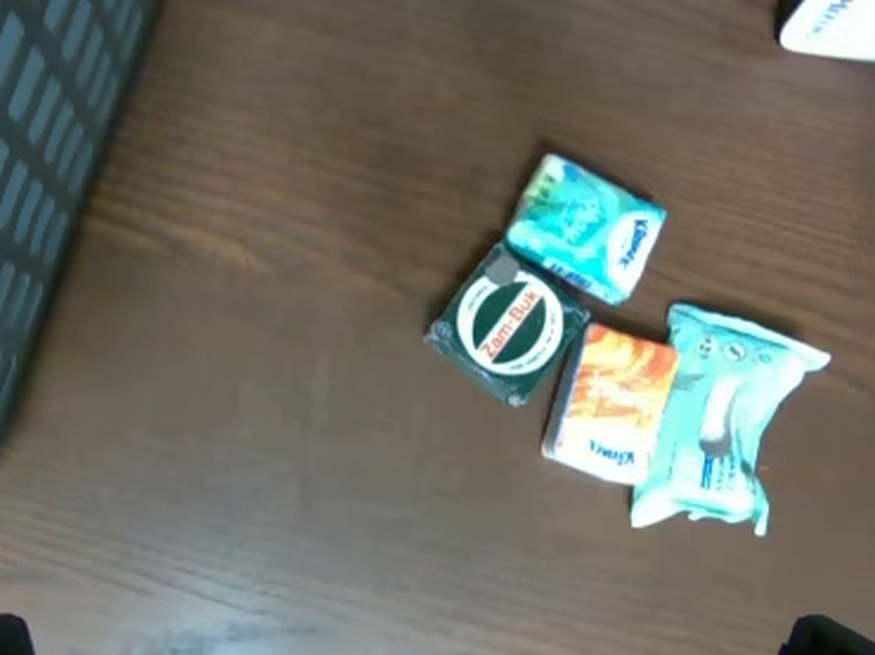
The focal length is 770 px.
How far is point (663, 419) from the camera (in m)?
0.40
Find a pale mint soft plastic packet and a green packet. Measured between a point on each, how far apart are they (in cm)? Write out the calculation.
Pale mint soft plastic packet: at (743, 365), depth ≈ 40.0 cm
Green packet: at (507, 327), depth ≈ 40.2 cm
Gap across the image ≈ 12.5 cm
Depth gap = 40.2 − 40.0 = 0.2 cm
Straight-line distance = √(gap across the image² + depth gap²) = √(12.5² + 0.2²) = 12.5 cm
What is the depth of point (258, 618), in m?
0.41
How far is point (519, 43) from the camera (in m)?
0.44
